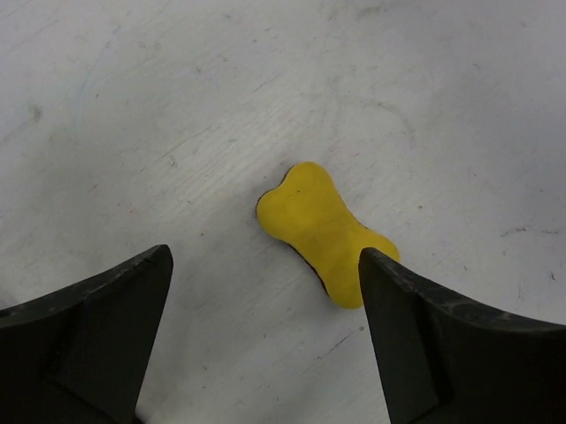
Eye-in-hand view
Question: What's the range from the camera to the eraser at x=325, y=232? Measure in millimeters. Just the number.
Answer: 165

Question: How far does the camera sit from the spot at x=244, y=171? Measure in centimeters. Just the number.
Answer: 17.6

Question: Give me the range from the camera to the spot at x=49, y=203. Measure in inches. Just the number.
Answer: 6.6

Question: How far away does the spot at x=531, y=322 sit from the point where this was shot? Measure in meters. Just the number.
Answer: 0.070

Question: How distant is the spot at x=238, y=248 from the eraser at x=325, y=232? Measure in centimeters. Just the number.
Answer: 4.6

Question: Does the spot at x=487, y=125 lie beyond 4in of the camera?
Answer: yep

